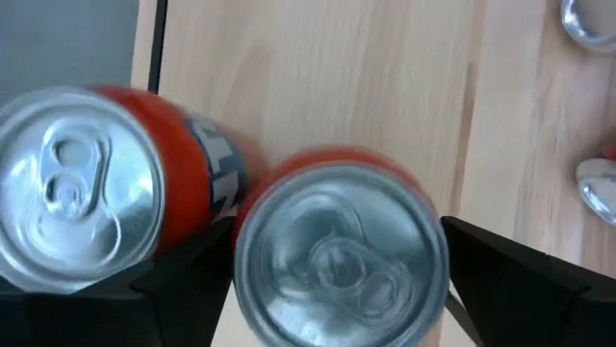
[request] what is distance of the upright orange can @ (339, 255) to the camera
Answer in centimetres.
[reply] 8.1 cm
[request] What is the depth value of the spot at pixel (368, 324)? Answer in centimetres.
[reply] 8.1 cm
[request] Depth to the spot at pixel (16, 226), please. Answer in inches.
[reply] 3.3 in
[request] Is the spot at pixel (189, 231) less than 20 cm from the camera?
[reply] yes
